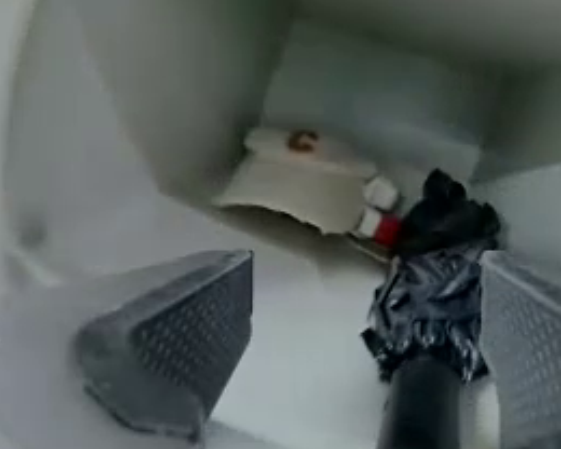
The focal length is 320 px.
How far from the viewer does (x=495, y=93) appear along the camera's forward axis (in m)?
0.333

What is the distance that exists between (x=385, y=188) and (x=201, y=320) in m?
0.308

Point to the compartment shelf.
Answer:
(167, 242)

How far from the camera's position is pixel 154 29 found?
0.641 feet

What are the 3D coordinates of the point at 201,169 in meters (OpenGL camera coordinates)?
(-0.087, 0.057, -0.367)

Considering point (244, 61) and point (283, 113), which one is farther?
point (283, 113)

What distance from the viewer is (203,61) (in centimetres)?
26.7

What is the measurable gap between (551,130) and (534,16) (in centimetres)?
10.9

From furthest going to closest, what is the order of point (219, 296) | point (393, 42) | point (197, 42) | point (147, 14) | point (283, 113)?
point (283, 113), point (393, 42), point (197, 42), point (147, 14), point (219, 296)

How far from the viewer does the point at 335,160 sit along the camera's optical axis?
0.343 metres

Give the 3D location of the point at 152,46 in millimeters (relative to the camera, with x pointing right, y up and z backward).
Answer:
(-95, 114, -203)

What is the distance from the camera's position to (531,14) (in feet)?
0.462

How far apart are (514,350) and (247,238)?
0.250 metres

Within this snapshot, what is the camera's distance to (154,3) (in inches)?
7.11

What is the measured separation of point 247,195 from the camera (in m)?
0.301

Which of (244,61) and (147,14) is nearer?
(147,14)

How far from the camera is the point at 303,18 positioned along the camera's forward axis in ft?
1.207

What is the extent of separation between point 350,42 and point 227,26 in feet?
0.586
